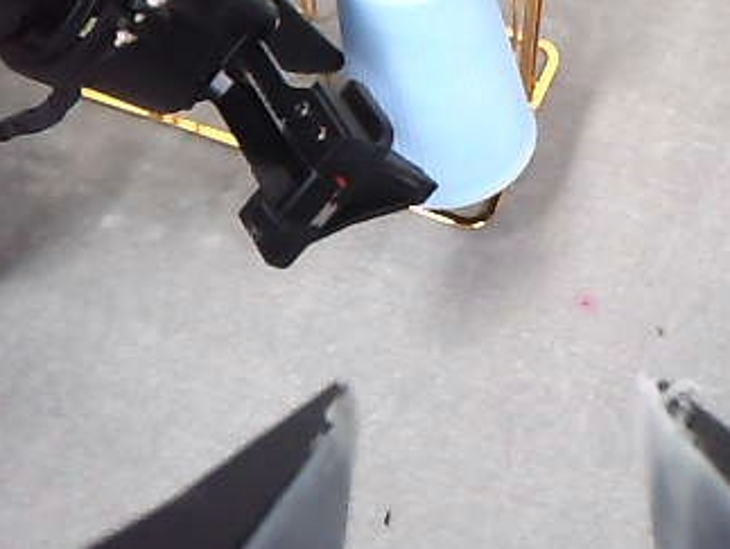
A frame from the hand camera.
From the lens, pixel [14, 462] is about 17 inches away.
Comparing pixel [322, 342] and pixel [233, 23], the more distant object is pixel [322, 342].
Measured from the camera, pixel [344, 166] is 13 inches away.
